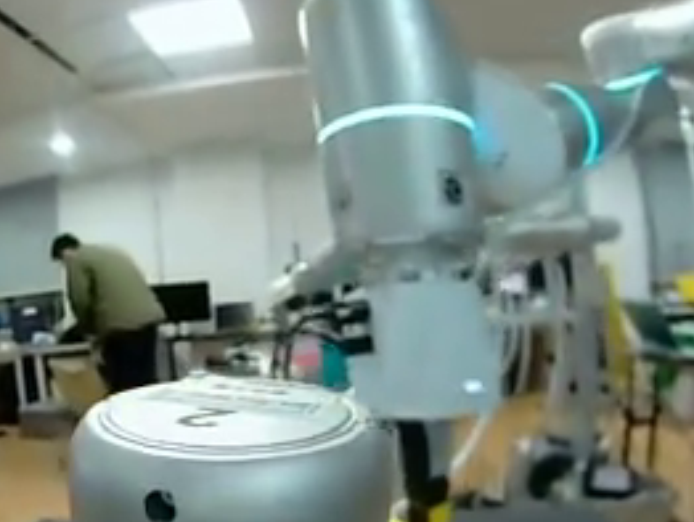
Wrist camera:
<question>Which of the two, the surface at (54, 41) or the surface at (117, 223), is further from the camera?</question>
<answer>The more distant is the surface at (117, 223).</answer>
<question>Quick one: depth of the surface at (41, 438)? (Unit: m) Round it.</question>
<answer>Its depth is about 3.9 metres.</answer>
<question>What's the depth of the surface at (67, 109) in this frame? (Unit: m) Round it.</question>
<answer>It's roughly 3.6 metres from the lens.</answer>
